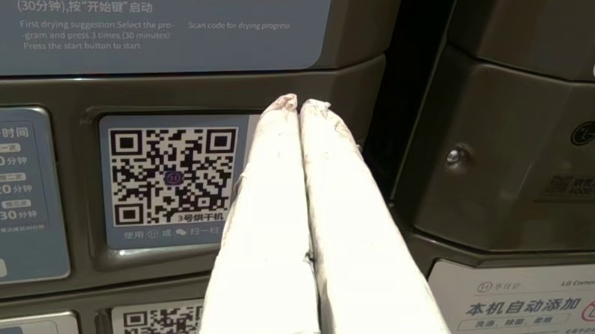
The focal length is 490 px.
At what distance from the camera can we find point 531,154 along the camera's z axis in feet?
1.008

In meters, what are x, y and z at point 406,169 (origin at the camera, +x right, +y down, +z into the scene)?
(0.076, 0.001, 0.352)

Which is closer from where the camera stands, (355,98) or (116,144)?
(116,144)

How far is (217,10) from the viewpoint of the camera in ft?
0.650

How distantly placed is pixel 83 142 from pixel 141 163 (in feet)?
0.100

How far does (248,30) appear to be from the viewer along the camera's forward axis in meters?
0.209

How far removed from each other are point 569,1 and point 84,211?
26.8 centimetres

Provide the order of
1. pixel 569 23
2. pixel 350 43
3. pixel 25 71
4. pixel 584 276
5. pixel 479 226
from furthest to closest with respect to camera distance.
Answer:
pixel 584 276 → pixel 479 226 → pixel 569 23 → pixel 350 43 → pixel 25 71

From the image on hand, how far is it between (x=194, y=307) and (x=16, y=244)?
0.416 feet

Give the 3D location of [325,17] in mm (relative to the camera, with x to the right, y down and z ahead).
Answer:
(12, -68, 220)

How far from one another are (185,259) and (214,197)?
0.047 metres

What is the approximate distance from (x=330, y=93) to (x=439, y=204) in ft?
0.453

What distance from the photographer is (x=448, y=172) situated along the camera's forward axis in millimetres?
329

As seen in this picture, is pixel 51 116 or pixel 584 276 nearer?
pixel 51 116

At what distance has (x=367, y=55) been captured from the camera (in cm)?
25.4

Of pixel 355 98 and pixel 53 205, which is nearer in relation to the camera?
pixel 53 205

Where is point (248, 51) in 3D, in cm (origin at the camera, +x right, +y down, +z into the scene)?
(-2.2, -5.2, 21.5)

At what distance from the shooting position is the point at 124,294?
0.283 meters

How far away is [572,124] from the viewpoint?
0.971ft

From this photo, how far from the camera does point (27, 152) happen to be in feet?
0.675

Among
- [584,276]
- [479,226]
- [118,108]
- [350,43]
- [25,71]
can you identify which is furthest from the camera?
[584,276]

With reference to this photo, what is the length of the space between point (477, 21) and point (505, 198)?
0.117 metres

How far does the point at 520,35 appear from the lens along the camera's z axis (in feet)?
0.891
